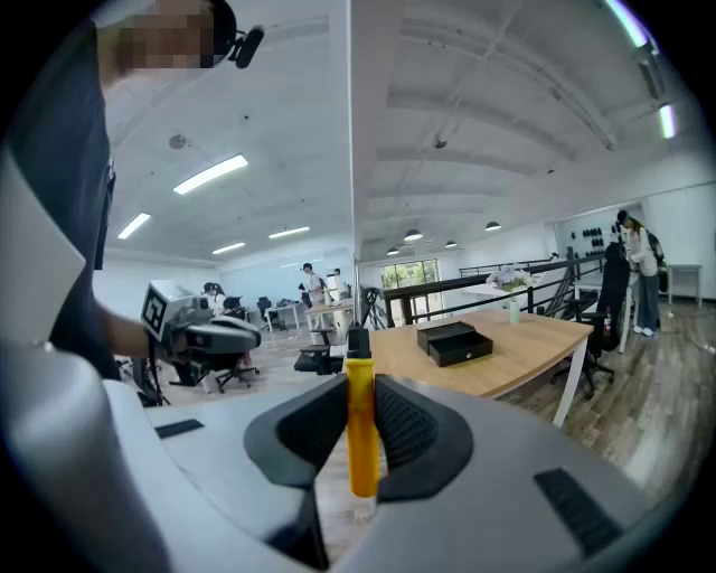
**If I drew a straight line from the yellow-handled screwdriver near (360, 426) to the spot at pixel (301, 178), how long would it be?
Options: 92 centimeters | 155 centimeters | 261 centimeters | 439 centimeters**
439 centimeters

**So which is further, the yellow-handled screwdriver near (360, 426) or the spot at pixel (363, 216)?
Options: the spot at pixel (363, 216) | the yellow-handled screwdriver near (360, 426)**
the spot at pixel (363, 216)

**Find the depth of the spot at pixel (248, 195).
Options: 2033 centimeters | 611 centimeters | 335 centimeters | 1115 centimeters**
335 centimeters

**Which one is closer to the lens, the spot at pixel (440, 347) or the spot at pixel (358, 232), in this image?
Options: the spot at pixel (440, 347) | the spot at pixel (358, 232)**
the spot at pixel (440, 347)

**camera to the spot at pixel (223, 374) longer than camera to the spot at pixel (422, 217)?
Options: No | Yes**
No

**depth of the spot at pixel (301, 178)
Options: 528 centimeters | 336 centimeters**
336 centimeters

